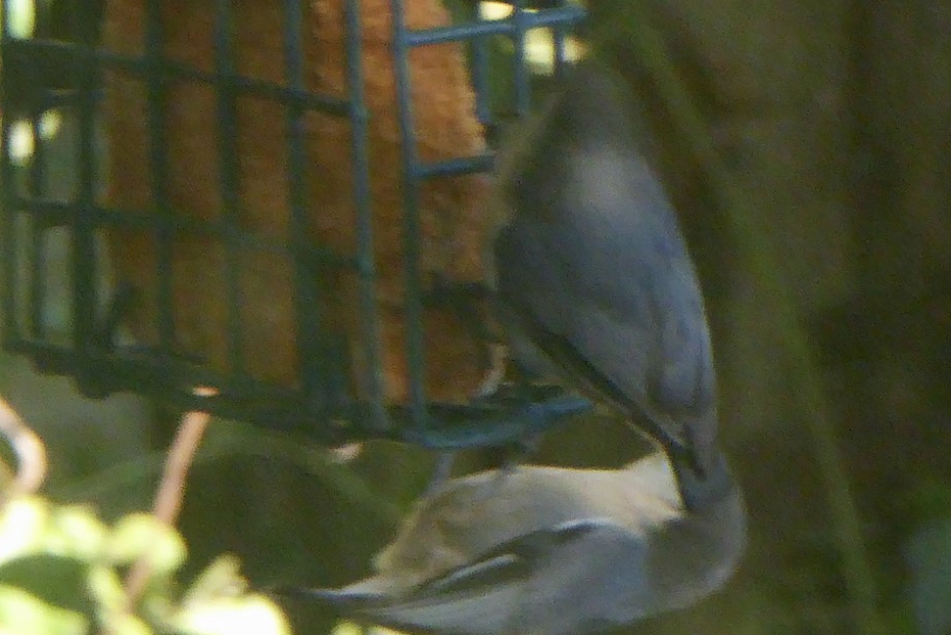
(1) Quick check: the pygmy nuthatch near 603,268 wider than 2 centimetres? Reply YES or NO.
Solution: YES
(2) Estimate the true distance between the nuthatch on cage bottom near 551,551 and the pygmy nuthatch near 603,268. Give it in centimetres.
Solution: 6.2 centimetres
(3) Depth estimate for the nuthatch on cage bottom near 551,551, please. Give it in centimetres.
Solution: 60.2 centimetres
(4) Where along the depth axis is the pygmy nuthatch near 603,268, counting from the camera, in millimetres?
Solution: 574 millimetres
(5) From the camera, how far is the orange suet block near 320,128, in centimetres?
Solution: 60.1 centimetres
